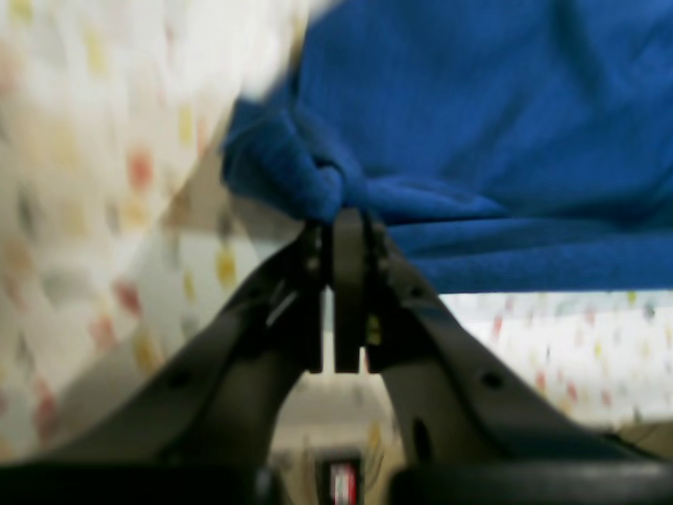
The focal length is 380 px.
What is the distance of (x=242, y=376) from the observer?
71 millimetres

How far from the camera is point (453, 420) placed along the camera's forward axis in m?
0.061

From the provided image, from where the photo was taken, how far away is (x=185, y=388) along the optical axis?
6.2 centimetres

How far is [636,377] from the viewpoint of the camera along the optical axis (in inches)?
11.44

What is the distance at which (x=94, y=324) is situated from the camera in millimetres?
178

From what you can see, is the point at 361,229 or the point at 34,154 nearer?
the point at 361,229

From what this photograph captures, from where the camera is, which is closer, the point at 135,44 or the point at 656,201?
the point at 135,44

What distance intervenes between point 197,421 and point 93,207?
0.161 m

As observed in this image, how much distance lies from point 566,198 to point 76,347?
11.54 inches

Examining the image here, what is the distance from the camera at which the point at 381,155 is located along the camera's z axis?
211 mm

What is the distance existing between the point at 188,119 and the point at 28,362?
0.437ft

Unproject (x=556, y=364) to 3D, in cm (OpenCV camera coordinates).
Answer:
(15.7, 8.0, 27.0)

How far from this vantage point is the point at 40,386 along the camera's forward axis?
16.7cm

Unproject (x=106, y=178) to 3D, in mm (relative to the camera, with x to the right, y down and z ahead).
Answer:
(-108, -35, 180)

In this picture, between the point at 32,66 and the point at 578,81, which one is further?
the point at 578,81

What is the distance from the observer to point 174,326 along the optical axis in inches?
7.47
